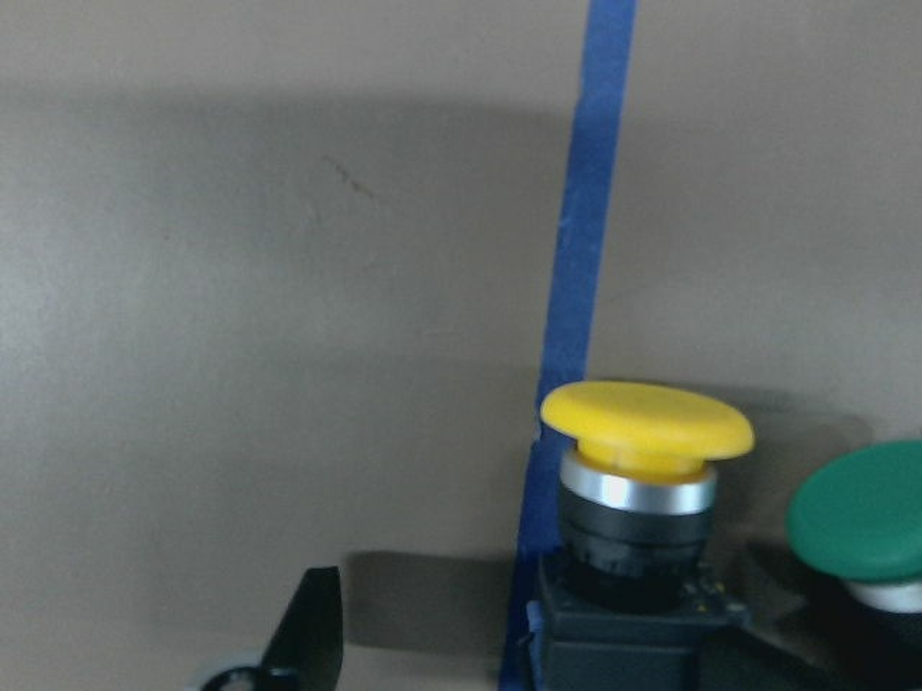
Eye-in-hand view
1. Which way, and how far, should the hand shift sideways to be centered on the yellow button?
Right 1.9 centimeters.
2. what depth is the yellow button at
Around 12.1 centimeters.
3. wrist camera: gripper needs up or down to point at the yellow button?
Up.
